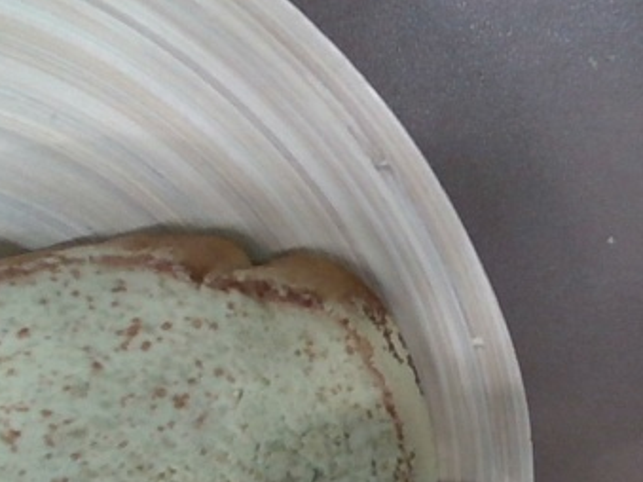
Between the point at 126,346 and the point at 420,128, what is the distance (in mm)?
89

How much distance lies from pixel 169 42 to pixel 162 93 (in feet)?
0.04

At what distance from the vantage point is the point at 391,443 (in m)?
0.15

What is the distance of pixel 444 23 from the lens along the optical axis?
185 mm

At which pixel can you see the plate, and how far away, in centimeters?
(188, 101), 15.9 centimeters

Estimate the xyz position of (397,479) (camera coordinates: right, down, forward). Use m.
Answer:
(0.017, 0.052, 0.156)

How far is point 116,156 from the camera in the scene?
170 mm

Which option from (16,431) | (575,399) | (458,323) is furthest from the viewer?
(575,399)

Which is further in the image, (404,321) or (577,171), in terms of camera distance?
(577,171)

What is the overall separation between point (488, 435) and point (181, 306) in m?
0.07

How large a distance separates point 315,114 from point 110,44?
0.04 metres

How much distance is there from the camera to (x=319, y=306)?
0.500 feet

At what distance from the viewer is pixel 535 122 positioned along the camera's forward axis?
187mm

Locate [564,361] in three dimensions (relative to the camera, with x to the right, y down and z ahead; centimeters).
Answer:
(6.8, 3.4, 19.7)

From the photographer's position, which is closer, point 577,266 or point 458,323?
point 458,323

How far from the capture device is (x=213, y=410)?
165 mm

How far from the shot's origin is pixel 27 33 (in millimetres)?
160

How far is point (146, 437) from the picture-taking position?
170mm
